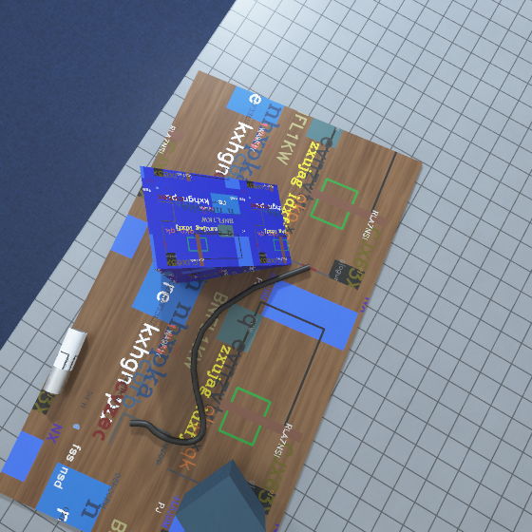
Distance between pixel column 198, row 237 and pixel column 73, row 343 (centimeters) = 13.3
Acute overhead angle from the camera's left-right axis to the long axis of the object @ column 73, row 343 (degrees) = 70
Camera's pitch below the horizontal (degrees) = 81
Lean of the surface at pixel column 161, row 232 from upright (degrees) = 48
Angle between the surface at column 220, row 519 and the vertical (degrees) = 90
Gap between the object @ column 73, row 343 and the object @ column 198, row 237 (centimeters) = 8.0
